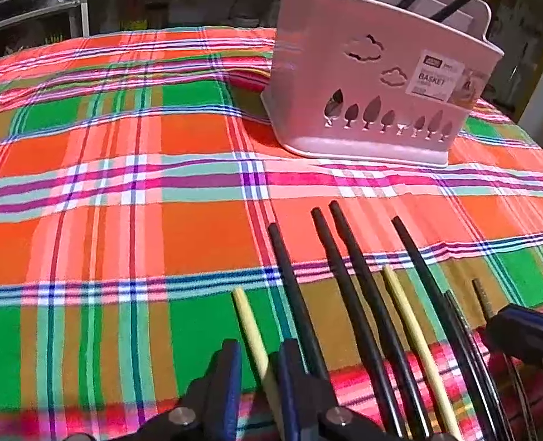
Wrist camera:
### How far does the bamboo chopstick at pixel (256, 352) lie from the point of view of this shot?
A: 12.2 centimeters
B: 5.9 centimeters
A: 12.2 centimeters

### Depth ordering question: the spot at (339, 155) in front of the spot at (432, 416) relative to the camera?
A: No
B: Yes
A: No

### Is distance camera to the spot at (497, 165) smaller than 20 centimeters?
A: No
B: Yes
A: No

